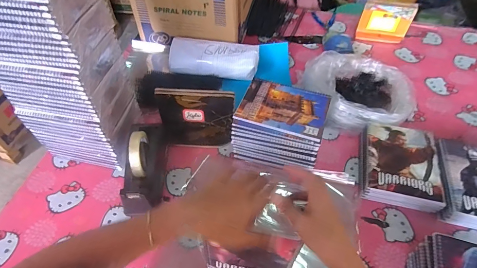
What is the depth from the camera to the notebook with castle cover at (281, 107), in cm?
69.2
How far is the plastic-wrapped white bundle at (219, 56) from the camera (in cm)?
93.0
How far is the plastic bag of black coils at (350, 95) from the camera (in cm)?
82.3
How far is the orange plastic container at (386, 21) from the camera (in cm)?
101.2
